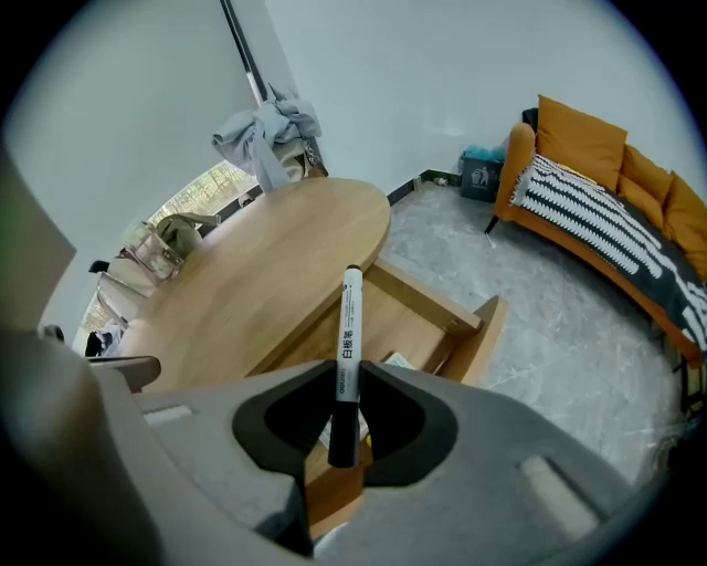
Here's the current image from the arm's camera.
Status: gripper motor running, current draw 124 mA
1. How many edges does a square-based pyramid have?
A square-based pyramid has eight edges.
2. Say which is nearer to the lens: the open drawer located at (486, 333) or the white marker located at (351, 321). Return JSON.
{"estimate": "white marker"}
3. Guess how far pixel (249, 253) is from the lens. I need it in cm. Return JSON.
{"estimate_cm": 26.8}
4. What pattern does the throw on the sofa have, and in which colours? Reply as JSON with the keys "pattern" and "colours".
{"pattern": "stripes", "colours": ["black", "white"]}
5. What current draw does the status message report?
The reported current draw is 124 mA.
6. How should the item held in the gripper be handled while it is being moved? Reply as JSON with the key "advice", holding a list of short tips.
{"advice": ["Grip it firmly but without crushing the barrel", "Keep the cap on so the ink does not dry out or leave marks", "Lower it gently before letting go"]}
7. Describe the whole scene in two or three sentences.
A gripper holds a whiteboard marker above an open wooden drawer beside a rounded wooden tabletop. An orange sofa with cushions and a throw stands on a grey floor across the room, near a dark bin. Clothing and bags are gathered on the far side of the table.
